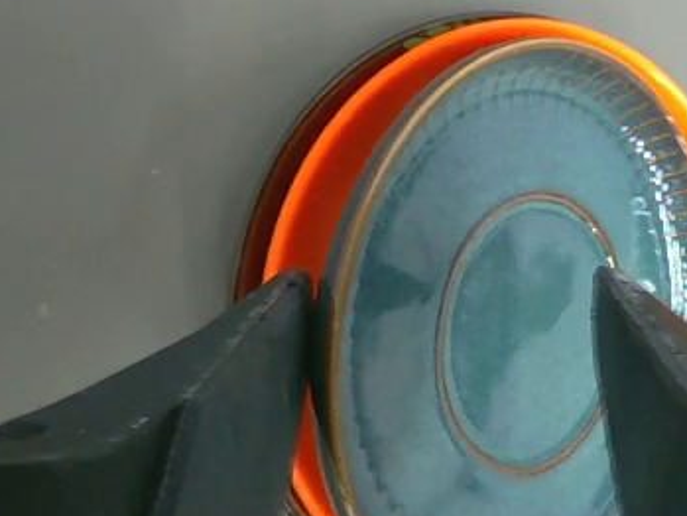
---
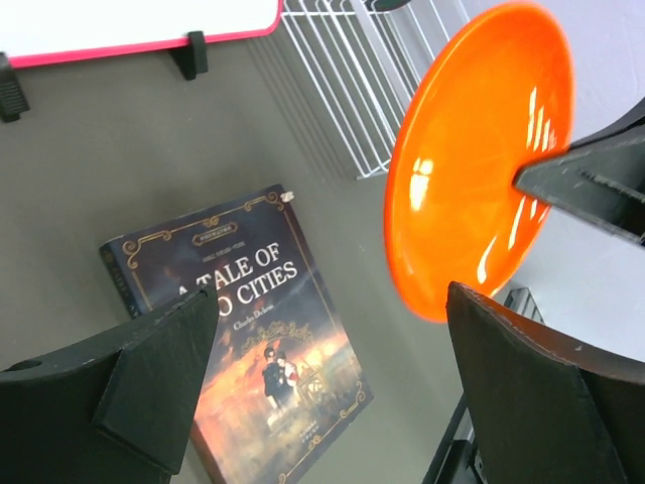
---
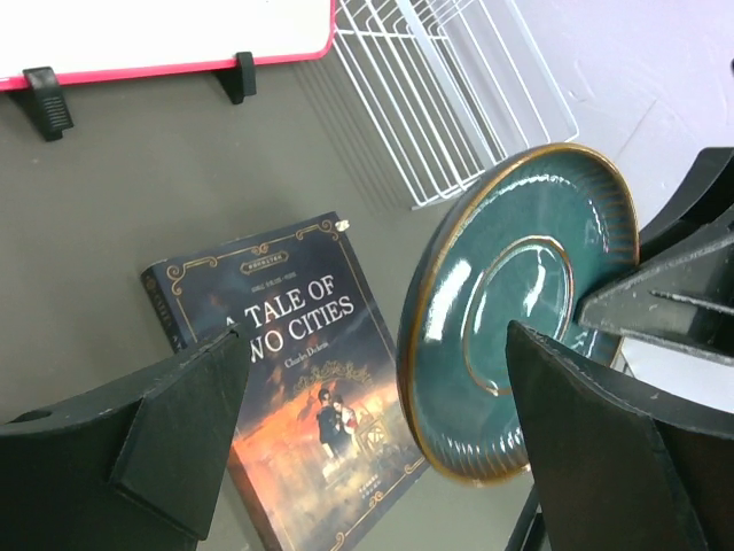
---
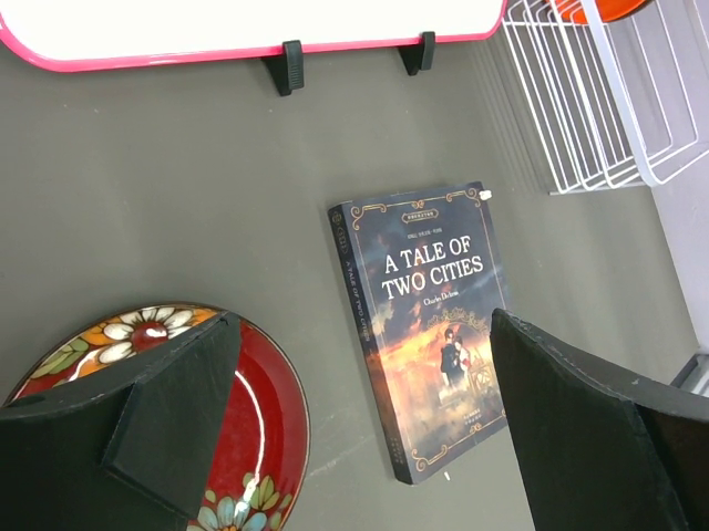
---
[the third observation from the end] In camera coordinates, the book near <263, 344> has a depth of 0.29 meters.
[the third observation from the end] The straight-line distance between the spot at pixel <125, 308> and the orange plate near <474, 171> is 0.23 meters.
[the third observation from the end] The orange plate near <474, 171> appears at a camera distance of 0.21 meters.
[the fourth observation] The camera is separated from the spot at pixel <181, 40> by 0.25 meters.
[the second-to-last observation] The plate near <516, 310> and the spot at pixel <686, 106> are 0.60 meters apart.
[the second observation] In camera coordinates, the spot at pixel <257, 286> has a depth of 0.30 meters.
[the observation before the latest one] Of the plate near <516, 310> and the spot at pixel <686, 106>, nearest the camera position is the plate near <516, 310>.
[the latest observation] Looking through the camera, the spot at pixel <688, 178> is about 0.67 meters away.
